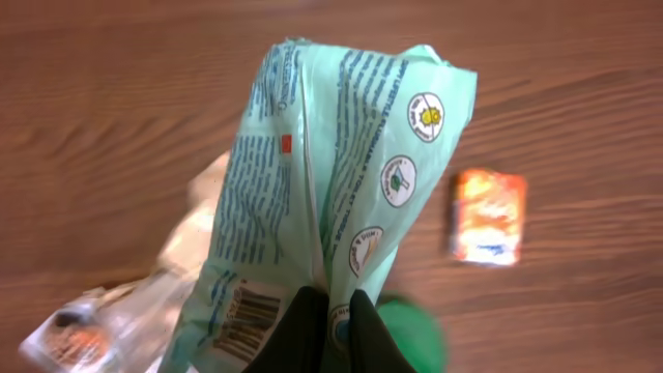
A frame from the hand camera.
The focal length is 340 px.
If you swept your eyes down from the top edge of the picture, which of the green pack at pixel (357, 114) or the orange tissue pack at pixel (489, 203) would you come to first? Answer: the green pack
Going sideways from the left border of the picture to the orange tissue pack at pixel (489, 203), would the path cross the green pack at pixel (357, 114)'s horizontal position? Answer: yes
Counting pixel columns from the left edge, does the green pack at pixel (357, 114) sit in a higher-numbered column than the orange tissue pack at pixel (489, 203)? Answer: no
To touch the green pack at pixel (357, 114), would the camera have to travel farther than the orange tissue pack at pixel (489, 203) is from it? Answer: no
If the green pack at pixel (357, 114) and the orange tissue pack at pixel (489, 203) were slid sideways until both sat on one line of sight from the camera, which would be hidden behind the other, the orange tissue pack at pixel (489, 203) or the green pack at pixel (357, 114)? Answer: the orange tissue pack
